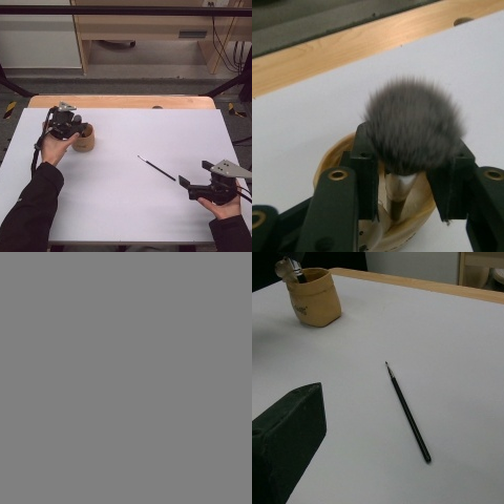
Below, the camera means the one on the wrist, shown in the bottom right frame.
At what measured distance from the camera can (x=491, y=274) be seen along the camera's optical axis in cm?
176.4

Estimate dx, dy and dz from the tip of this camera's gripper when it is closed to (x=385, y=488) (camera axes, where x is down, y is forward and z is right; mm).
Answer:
(85, 78, -16)

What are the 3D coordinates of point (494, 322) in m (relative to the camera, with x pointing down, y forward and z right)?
(-0.087, 0.338, 0.182)

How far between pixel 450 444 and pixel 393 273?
5.188 ft

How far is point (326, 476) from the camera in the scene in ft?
0.681

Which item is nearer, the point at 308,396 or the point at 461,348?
the point at 308,396

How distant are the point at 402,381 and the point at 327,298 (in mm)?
209

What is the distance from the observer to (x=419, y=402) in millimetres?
249

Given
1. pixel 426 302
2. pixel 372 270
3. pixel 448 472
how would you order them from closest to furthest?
pixel 448 472, pixel 426 302, pixel 372 270

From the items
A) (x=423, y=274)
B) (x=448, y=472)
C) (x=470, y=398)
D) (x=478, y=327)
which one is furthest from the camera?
(x=423, y=274)

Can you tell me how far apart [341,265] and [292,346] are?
1269 millimetres

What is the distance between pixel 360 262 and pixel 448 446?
5.327 ft

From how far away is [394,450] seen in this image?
0.697ft

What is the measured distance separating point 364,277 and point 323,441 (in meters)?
0.510

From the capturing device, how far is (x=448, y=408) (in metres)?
0.236

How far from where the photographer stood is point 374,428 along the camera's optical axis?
235 mm

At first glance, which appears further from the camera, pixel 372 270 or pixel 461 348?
pixel 372 270

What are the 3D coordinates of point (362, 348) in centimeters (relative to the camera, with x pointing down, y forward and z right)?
(-4.5, 34.6, -2.2)

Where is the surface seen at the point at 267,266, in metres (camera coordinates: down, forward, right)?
(-0.523, 1.128, -0.511)

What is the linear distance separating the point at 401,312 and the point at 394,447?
0.880 feet

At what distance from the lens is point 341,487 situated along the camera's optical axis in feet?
0.646

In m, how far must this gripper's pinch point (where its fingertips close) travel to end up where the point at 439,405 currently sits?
0.139

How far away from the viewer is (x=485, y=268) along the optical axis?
1684mm

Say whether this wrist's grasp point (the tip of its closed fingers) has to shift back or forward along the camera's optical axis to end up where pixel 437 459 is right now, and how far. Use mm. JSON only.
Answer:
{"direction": "forward", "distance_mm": 87}

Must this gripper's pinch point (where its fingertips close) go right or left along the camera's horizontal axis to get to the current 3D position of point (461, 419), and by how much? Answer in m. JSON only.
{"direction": "right", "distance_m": 0.062}

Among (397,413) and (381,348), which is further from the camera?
(381,348)

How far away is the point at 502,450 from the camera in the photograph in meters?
0.191
